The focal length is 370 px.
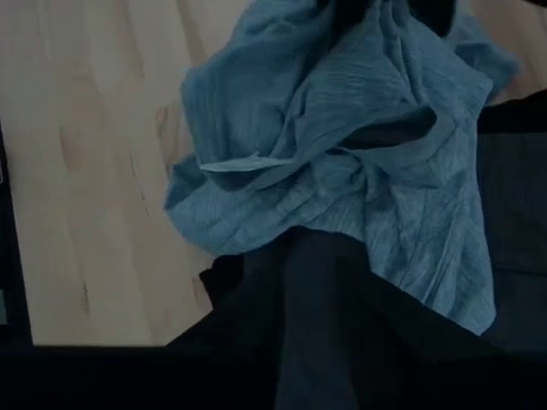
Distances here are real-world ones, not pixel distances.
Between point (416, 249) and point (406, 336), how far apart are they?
15.8cm

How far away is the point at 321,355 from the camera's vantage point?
22.0 centimetres

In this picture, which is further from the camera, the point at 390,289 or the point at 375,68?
the point at 375,68

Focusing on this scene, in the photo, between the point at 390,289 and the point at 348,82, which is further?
the point at 348,82

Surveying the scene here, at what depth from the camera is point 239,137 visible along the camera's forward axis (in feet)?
0.689

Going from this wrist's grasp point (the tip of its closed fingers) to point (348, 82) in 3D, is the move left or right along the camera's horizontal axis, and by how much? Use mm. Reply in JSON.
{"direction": "right", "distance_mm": 29}

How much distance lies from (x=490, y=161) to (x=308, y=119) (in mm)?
132

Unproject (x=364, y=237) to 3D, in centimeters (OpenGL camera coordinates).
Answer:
(5.4, -1.9, -21.7)

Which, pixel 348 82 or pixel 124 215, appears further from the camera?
pixel 124 215

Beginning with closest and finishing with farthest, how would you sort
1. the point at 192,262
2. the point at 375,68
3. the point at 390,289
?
the point at 390,289 → the point at 375,68 → the point at 192,262

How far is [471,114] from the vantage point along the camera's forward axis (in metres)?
0.204

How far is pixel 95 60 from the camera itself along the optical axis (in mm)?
350

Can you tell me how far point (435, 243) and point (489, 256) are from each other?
0.052 m

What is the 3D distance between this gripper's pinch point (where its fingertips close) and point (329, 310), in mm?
121

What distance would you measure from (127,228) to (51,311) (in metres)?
0.096

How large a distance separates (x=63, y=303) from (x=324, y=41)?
29.5cm

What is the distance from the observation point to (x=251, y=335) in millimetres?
61

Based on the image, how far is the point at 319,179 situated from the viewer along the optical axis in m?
0.207

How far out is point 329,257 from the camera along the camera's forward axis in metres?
0.221

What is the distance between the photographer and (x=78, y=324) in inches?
12.18

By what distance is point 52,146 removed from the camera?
0.339 m

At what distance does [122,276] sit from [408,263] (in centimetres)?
23.2

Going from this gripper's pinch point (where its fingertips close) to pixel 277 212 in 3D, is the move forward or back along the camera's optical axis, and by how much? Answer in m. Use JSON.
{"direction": "forward", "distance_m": 0.110}

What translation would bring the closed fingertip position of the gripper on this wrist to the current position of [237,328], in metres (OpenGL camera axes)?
(-0.017, -0.002, 0.046)

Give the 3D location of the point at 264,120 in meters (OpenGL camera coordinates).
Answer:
(-0.005, 0.048, -0.209)

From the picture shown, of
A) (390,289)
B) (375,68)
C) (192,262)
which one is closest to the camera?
(390,289)

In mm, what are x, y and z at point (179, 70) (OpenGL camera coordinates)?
(-87, 125, -338)
